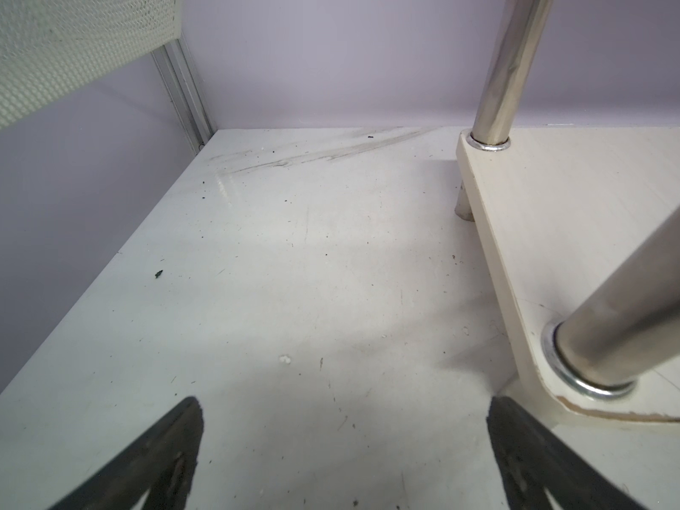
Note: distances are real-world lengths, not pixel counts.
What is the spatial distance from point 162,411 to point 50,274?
0.534 ft

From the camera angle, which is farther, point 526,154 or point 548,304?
point 526,154

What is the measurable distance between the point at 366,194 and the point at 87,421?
0.259 m

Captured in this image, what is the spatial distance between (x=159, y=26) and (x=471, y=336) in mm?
280

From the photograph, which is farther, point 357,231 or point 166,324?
point 357,231

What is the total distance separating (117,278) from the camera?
0.249 meters

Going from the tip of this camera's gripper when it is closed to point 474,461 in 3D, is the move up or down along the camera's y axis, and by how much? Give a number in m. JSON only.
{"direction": "down", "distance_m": 0.048}

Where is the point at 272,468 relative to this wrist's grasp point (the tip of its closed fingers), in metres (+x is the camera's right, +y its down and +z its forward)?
(-0.038, 0.054, 0.054)

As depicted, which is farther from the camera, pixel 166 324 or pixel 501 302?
pixel 166 324

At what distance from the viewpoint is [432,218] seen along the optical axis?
259 millimetres

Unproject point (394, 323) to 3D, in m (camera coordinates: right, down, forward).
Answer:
(0.038, 0.044, 0.195)

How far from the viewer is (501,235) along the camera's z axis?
149 mm

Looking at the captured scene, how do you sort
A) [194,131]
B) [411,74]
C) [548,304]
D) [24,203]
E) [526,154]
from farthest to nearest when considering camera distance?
1. [194,131]
2. [411,74]
3. [24,203]
4. [526,154]
5. [548,304]

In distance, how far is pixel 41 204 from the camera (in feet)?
0.781

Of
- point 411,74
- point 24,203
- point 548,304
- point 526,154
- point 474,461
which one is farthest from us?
point 411,74

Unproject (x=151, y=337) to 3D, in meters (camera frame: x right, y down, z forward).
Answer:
(-0.132, 0.054, 0.208)

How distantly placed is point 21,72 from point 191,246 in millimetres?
159

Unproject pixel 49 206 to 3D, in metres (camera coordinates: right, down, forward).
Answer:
(-0.237, -0.037, 0.242)

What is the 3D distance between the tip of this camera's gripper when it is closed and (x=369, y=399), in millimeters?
77

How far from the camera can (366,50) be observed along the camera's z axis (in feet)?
1.174

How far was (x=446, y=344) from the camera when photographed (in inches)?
7.17

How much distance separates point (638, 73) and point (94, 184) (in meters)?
0.612

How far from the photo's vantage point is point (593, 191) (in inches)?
6.50

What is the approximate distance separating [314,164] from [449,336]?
0.781ft

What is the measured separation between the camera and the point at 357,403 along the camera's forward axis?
0.165 meters

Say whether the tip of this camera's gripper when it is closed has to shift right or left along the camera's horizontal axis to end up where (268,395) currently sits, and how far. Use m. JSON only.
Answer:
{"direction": "left", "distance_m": 0.046}

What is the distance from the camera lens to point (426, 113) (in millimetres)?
398
